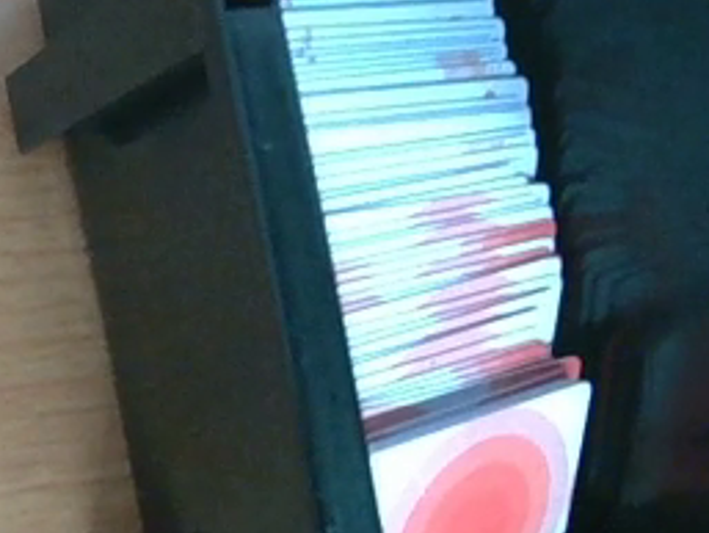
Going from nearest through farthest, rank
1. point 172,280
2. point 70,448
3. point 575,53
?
point 172,280
point 70,448
point 575,53

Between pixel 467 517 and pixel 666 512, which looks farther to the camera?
pixel 666 512

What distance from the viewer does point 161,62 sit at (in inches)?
5.61

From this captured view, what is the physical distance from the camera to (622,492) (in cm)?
24.1

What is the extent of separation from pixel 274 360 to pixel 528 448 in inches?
3.79

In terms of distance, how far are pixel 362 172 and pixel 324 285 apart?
0.07 m

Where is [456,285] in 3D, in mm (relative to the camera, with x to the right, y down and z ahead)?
(20, 4, 215)

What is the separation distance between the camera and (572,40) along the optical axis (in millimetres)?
231

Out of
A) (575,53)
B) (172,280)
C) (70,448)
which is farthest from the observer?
(575,53)

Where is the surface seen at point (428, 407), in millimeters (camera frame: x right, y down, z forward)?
(14, 27, 207)

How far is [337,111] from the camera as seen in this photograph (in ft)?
0.66

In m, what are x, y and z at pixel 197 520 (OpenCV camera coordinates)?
(-0.026, 0.042, 0.176)

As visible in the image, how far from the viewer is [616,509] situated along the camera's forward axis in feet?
0.80

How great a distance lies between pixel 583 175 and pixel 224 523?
0.11 meters

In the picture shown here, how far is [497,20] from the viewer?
0.23 metres

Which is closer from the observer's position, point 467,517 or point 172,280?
point 172,280

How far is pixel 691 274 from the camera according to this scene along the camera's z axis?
21.7cm

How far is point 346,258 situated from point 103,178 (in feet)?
0.15

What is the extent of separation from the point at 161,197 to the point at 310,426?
0.171ft

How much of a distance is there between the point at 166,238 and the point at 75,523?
0.06m

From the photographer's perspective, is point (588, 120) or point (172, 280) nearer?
point (172, 280)

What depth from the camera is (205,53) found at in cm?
13.2

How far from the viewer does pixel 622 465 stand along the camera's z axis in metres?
0.24
